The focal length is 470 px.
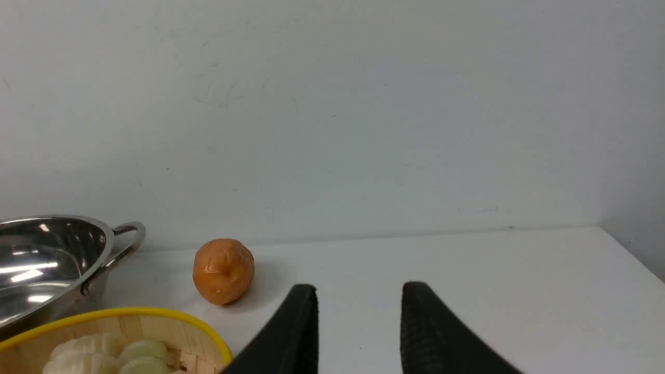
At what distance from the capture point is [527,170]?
1.882 ft

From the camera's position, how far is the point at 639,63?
51.8 cm

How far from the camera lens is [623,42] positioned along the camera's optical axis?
510 mm

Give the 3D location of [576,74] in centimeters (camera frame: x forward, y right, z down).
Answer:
(52.5, 26.0, -13.5)

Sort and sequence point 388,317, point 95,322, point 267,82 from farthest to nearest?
1. point 267,82
2. point 388,317
3. point 95,322

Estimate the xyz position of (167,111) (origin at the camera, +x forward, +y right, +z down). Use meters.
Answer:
(0.557, -0.207, -0.099)

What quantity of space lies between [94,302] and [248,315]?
0.552 feet

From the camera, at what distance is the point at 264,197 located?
598 mm

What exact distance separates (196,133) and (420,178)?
27.7cm

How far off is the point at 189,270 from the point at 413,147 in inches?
12.15

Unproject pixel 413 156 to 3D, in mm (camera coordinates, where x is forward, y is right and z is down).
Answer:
(571, 86, -47)

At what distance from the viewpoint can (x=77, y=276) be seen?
1.735 feet

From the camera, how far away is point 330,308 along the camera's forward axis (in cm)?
47.8

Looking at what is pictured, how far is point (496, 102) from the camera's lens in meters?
0.54

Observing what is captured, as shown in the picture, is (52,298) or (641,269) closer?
(52,298)

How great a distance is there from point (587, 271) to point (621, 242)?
0.480 feet

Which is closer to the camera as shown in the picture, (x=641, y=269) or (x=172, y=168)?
(x=641, y=269)

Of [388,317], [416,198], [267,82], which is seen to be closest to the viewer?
[388,317]

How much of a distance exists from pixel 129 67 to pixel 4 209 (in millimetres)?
267

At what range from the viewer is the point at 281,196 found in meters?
0.60

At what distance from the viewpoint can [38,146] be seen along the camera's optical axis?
1.899 feet

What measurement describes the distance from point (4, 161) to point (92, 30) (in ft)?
0.70

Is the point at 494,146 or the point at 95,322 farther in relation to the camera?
the point at 494,146
